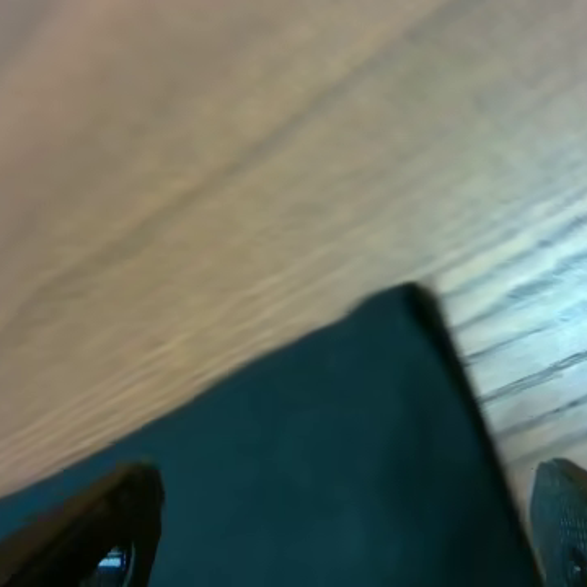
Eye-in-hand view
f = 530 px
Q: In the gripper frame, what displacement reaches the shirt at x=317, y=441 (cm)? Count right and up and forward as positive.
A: -1.0, -5.1, 7.2
